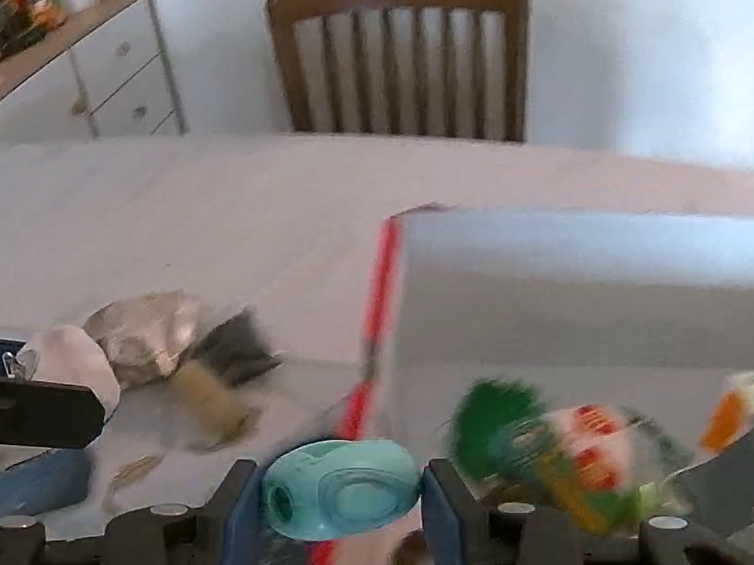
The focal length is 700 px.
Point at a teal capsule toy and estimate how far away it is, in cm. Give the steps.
Position in the image: (325, 490)
Endpoints: (331, 439), (350, 535)
Span in the image = √((350 - 331)² + (535 - 439)²) = 98 px
True span ≈ 2.0 cm
Depth = focal length × true span / span in the image = 700 × 2.0 / 98 = 14.3 cm
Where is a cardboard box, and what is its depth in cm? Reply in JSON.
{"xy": [582, 306], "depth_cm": 38.4}
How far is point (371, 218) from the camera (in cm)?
56.0
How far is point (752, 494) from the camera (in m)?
0.26
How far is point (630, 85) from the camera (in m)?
1.20
